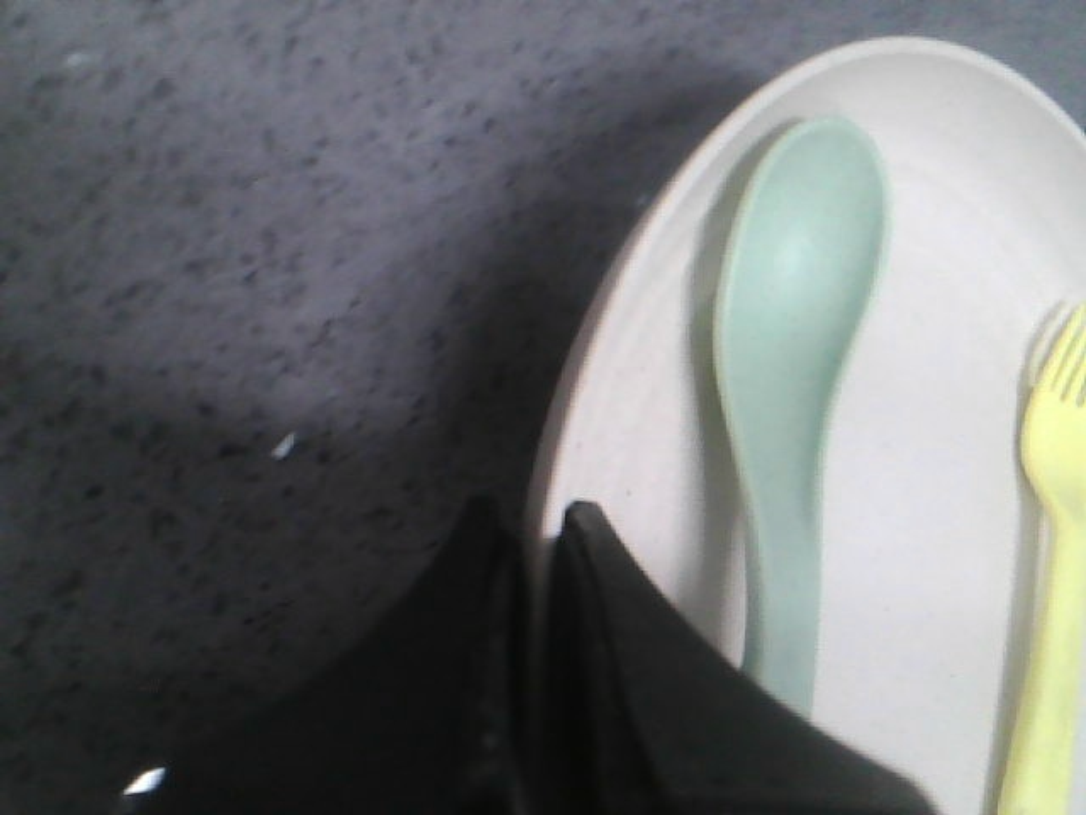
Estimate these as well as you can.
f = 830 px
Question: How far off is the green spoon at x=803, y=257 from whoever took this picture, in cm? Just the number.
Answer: 17.7

